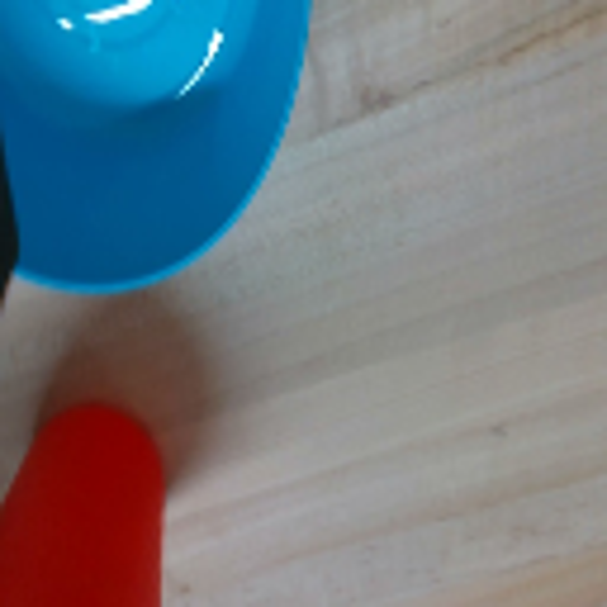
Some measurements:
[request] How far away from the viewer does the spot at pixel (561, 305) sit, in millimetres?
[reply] 210 millimetres.
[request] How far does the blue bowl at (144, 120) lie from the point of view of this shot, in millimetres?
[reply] 170 millimetres.
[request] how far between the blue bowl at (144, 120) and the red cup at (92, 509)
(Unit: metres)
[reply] 0.091 metres.
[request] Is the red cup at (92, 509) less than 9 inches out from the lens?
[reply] Yes.
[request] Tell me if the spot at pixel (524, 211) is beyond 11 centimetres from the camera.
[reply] Yes.
